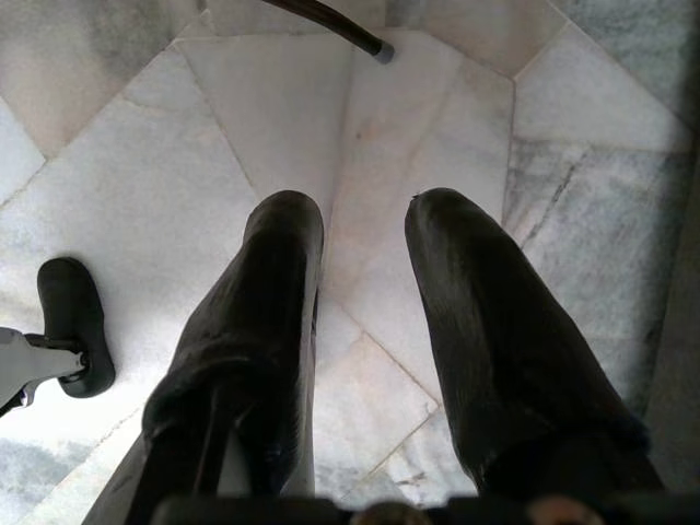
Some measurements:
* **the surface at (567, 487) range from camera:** 7.8 centimeters.
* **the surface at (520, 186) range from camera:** 64.7 centimeters.
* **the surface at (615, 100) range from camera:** 64.8 centimeters.
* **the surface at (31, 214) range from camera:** 60.1 centimeters.
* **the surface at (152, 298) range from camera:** 62.2 centimeters.
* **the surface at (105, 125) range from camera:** 59.8 centimeters.
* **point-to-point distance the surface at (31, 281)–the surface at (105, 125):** 24.2 centimeters.
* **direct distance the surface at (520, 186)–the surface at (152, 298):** 55.8 centimeters.
